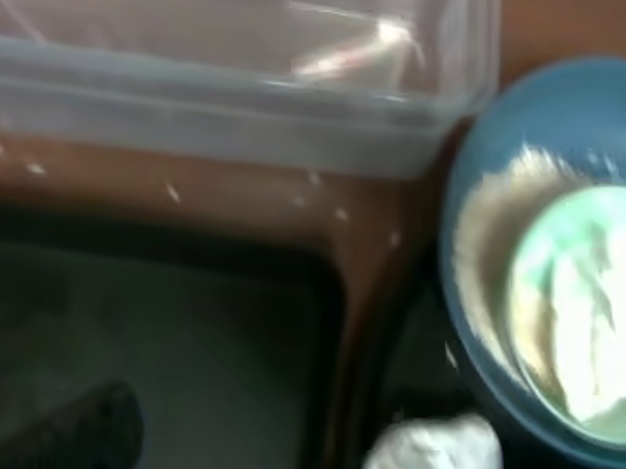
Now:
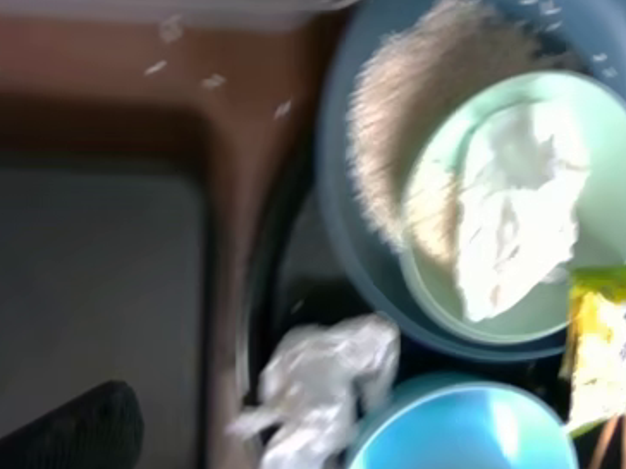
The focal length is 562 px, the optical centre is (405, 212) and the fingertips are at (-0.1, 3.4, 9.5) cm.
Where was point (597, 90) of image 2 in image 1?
out of view
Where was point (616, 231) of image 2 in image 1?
out of view
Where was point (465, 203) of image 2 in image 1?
[557, 311]
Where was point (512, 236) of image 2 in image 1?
[606, 333]
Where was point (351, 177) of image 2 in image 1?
[456, 282]
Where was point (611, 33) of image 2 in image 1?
out of view
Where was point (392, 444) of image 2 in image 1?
out of view
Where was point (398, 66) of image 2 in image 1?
[492, 197]
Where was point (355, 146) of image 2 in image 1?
[458, 257]
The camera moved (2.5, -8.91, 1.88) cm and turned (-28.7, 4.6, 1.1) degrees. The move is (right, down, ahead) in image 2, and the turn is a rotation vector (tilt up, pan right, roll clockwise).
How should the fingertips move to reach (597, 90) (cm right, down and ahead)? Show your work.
Match in image 1: out of view, so can't triangulate
Estimated depth: about 23.0 cm
Right of the camera = (x - centre x) * depth / focal length = (597 - 405) * 23.0 / 562 = 7.9 cm
Down from the camera = (y - centre y) * depth / focal length = (90 - 212) * 23.0 / 562 = -5.0 cm
Offset = (right, down, depth) - fingertips = (7.9, -5.0, 23.0) - (-0.1, 3.4, 9.5) = (8.0, -8.4, 13.5) cm
Is that point where the fingertips would close? no
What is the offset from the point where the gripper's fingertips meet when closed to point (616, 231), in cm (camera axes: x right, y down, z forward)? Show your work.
Match in image 1: out of view, so can't triangulate
Estimated depth: about 26.1 cm
Right of the camera = (x - centre x) * depth / focal length = (616 - 405) * 26.1 / 562 = 9.8 cm
Down from the camera = (y - centre y) * depth / focal length = (231 - 212) * 26.1 / 562 = 0.9 cm
Offset = (right, down, depth) - fingertips = (9.8, 0.9, 26.1) - (-0.1, 3.4, 9.5) = (9.9, -2.5, 16.6) cm
Is that point where the fingertips would close? no
